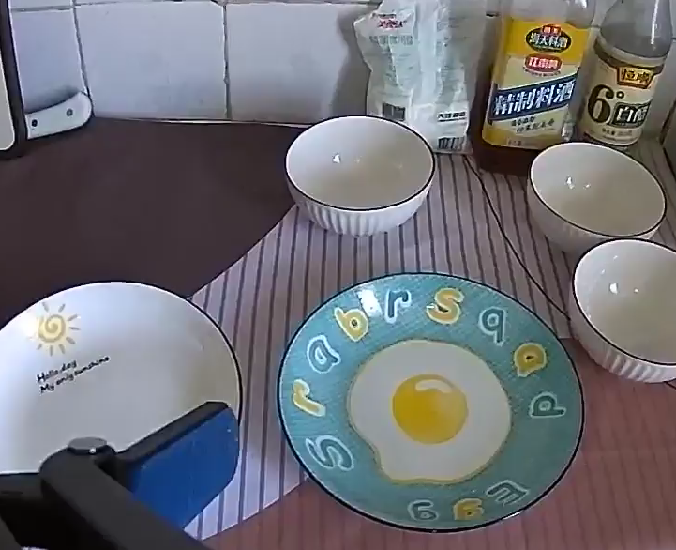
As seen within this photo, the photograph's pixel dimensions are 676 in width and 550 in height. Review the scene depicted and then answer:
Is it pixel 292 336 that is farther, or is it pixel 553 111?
pixel 553 111

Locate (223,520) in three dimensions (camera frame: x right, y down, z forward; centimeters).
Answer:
(-7.4, 14.9, 40.6)

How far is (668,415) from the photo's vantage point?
0.457m

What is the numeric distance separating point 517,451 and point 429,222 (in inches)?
8.82

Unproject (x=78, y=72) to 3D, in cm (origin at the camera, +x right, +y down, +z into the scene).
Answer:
(-26.6, -19.6, 64.3)

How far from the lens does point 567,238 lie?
0.523 m

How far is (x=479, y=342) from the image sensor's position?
0.490m

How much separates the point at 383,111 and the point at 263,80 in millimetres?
125

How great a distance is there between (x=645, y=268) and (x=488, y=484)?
20.9 centimetres

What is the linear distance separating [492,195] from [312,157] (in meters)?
0.166

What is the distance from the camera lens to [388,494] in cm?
41.1

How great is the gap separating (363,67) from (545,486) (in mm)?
414

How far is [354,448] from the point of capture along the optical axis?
1.430 ft

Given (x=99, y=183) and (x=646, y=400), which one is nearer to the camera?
(x=646, y=400)

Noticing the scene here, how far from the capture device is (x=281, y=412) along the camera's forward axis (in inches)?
16.66

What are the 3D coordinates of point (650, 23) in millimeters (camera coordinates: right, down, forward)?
(257, -212, 514)

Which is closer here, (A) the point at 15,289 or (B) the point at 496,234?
(A) the point at 15,289

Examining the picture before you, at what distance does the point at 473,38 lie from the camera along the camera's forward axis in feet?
1.938

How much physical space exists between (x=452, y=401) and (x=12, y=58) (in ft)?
1.601

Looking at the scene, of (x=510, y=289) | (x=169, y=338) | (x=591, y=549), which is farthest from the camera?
(x=510, y=289)

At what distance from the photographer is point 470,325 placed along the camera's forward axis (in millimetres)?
494

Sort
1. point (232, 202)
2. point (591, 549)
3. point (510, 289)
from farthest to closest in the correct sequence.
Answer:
point (232, 202), point (510, 289), point (591, 549)

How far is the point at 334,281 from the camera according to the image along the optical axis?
1.763ft
